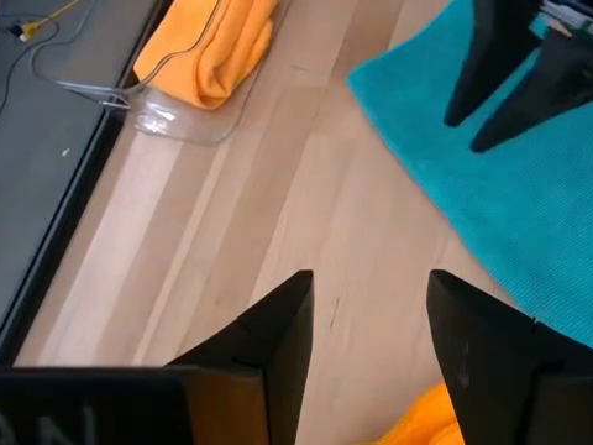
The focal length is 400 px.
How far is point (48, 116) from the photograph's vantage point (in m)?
2.29

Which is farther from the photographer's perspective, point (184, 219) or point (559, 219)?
point (184, 219)

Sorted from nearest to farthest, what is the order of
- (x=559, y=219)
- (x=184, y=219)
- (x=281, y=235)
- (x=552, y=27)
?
(x=552, y=27) < (x=559, y=219) < (x=281, y=235) < (x=184, y=219)

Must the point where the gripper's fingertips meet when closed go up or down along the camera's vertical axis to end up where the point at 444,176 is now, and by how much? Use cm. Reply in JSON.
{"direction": "up", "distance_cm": 5.5}

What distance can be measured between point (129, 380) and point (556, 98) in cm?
24.0

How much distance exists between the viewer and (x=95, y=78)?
0.49 metres

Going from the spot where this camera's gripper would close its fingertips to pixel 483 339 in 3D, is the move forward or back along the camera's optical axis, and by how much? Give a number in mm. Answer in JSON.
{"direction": "back", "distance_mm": 38}

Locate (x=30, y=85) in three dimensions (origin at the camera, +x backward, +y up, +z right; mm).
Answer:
(-2478, 798, -1548)

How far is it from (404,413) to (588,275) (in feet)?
0.48

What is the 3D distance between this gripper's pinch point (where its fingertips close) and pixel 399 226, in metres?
0.20

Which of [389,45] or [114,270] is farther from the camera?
[114,270]

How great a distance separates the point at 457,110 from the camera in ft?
0.81

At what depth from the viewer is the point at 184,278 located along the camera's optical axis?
366 mm

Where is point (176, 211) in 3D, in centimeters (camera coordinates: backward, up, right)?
(-39.7, 1.0, -11.5)

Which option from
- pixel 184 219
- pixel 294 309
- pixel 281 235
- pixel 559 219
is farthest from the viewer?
pixel 184 219

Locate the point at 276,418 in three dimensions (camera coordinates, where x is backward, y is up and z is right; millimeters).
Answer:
(-69, -34, -3)

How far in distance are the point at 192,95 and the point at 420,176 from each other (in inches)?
9.36

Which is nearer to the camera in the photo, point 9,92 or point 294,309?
point 294,309

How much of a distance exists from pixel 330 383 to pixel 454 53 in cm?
28.2

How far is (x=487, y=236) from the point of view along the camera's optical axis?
10.48 inches

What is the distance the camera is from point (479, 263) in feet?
0.86

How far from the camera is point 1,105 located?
2.53 meters

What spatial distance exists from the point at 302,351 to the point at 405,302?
0.664 feet

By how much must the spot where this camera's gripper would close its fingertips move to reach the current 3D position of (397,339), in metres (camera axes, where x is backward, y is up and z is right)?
(-0.163, -0.061, 0.050)

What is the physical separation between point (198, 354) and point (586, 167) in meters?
0.29

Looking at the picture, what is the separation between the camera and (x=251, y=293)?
1.090 ft

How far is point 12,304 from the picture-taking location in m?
0.42
